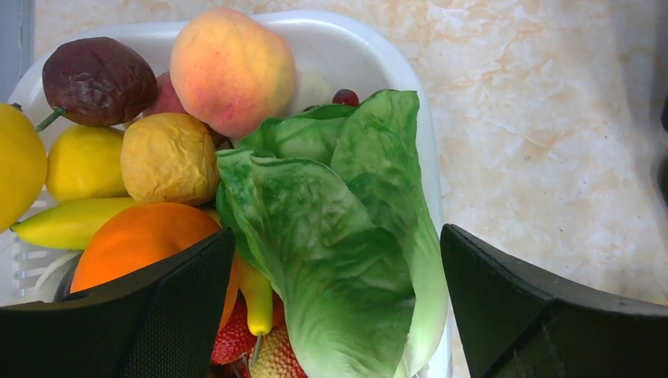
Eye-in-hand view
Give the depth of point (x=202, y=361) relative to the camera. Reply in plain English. 0.113 m, roughly.
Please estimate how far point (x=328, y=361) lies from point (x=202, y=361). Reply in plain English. I'd say 0.058 m.
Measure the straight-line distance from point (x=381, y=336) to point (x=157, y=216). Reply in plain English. Just about 0.123 m.
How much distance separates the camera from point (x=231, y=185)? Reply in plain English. Its depth is about 0.149 m.
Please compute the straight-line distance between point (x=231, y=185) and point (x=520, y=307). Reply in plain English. About 0.117 m, straight-line.
